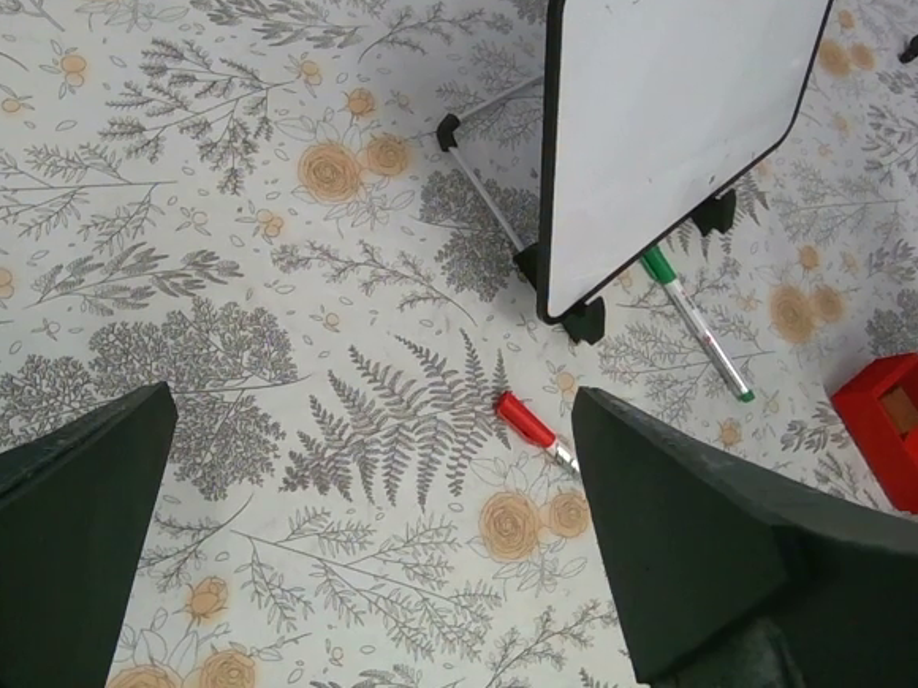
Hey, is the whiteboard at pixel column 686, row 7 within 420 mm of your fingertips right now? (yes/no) Yes
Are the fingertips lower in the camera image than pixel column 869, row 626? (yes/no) No
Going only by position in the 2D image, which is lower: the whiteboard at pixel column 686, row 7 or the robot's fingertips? The robot's fingertips
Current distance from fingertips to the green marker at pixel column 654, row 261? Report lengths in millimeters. 380
